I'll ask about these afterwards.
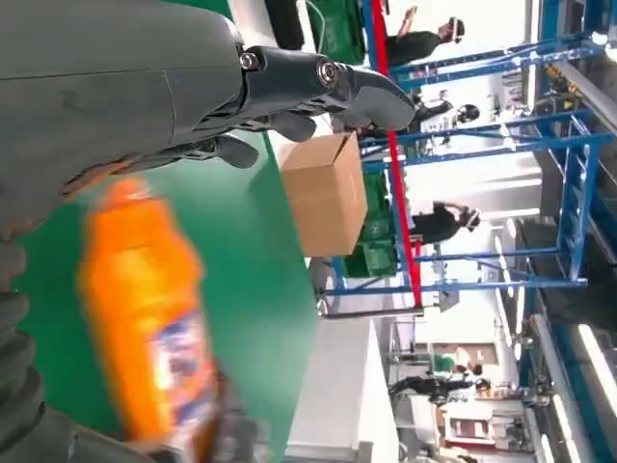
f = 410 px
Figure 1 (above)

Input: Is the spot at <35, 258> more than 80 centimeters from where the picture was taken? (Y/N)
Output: N
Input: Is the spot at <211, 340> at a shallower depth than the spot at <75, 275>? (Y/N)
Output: N
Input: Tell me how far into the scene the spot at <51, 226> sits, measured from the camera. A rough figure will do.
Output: roughly 34 centimeters
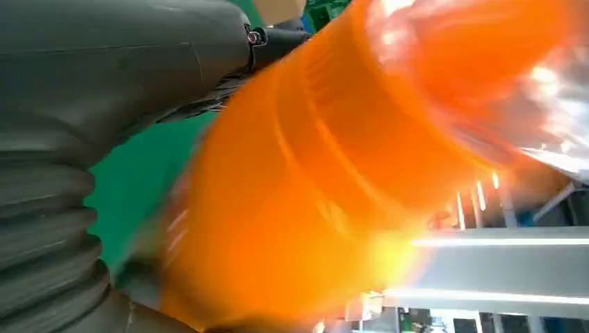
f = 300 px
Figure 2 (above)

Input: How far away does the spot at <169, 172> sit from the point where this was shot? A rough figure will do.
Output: roughly 46 centimeters
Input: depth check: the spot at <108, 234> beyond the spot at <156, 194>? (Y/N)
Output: N
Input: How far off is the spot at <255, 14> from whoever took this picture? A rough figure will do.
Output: roughly 76 centimeters
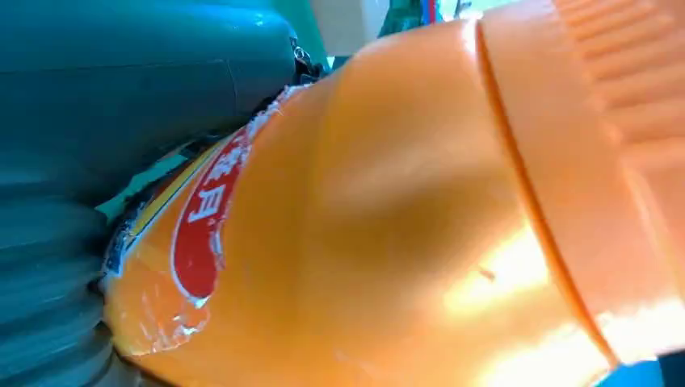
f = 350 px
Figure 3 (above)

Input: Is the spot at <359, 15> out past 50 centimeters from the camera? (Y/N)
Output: Y
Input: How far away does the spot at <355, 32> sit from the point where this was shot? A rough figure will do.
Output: roughly 74 centimeters
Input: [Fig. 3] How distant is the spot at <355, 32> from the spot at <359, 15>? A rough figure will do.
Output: roughly 4 centimeters
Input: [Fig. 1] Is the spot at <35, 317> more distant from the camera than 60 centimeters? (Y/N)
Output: N
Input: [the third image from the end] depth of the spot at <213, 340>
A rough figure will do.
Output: roughly 56 centimeters
